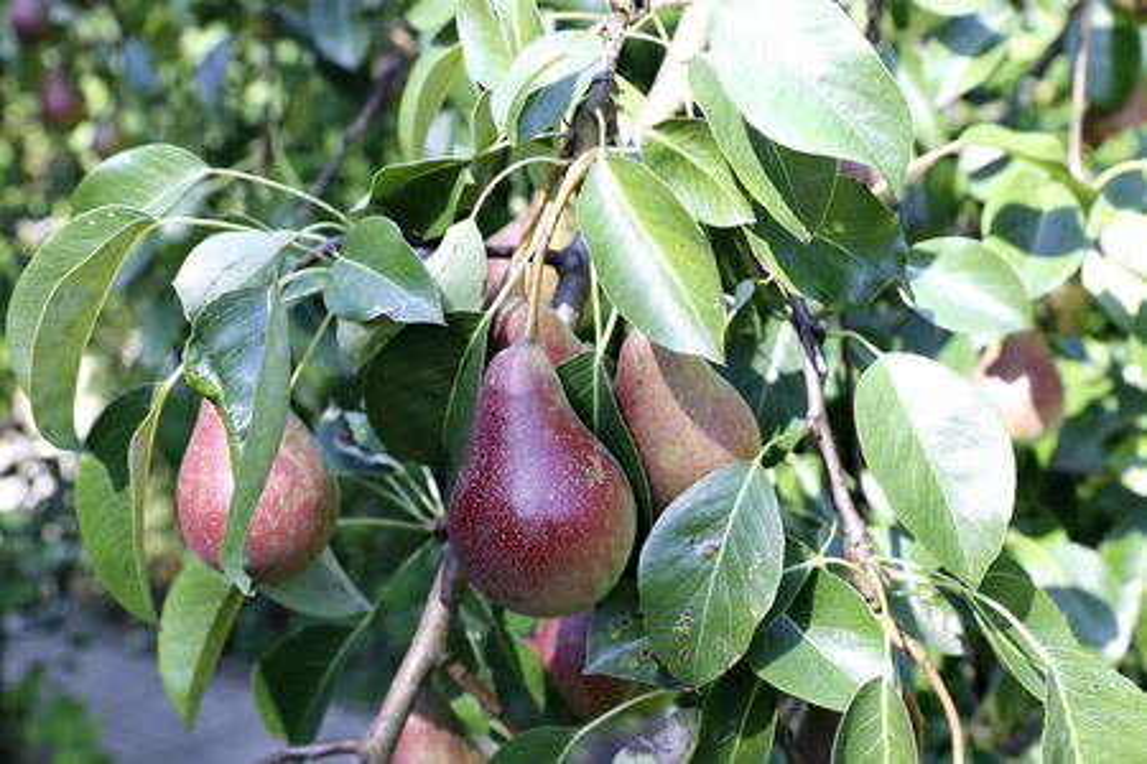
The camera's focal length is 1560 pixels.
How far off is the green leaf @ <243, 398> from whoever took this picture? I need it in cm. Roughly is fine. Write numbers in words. Forty-nine centimetres.
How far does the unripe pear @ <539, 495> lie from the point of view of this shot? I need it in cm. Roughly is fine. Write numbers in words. Fifty-two centimetres.
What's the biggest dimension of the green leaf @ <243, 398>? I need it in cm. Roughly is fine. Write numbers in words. Nine centimetres.
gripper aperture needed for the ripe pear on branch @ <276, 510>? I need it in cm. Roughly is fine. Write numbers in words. Six centimetres.
